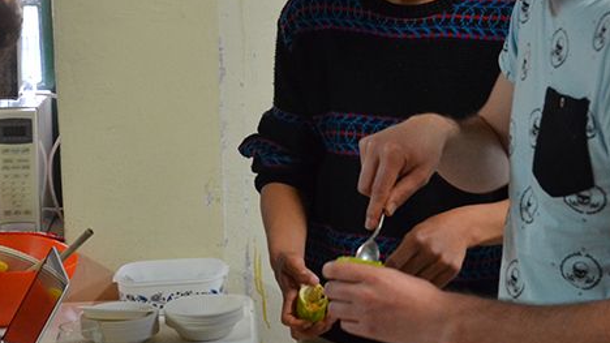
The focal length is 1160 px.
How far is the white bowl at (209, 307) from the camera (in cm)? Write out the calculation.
Opposite edges: (163, 308), (244, 305)
Actual span ≈ 17.2 cm
Apparent span = √((244 - 163)² + (308 - 305)²) = 81 px
Depth = focal length · actual span / apparent span = 1160 · 17.2 / 81 = 246.3 cm
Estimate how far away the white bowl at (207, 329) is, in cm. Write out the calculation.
Opposite edges: (165, 323), (239, 321)
Actual span ≈ 15.5 cm
Apparent span = √((239 - 165)² + (323 - 321)²) = 74 px
Depth = focal length · actual span / apparent span = 1160 · 15.5 / 74 = 243.0 cm
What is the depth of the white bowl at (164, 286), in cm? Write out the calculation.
Opposite edges: (114, 281), (228, 274)
Actual span ≈ 27.0 cm
Apparent span = √((228 - 114)² + (281 - 274)²) = 114 px
Depth = focal length · actual span / apparent span = 1160 · 27.0 / 114 = 274.7 cm
